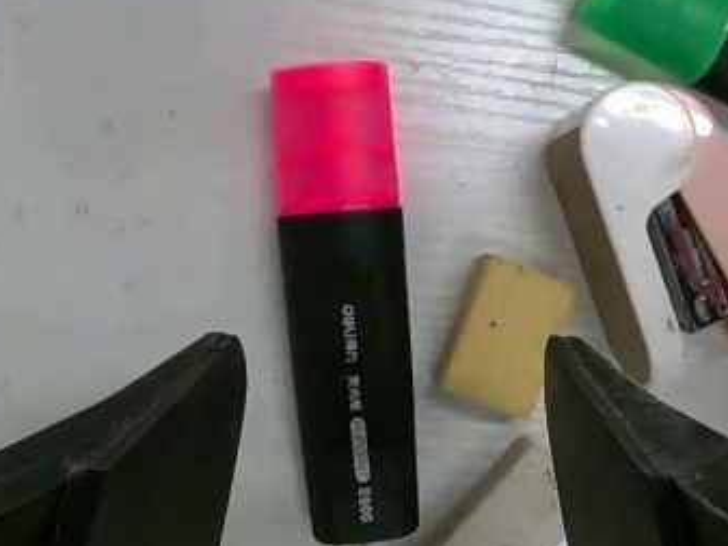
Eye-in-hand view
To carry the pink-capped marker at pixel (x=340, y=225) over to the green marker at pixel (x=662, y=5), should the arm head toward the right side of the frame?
Yes
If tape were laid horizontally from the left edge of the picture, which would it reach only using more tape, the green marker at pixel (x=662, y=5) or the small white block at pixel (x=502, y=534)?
The green marker
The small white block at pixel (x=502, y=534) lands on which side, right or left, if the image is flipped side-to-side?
Left
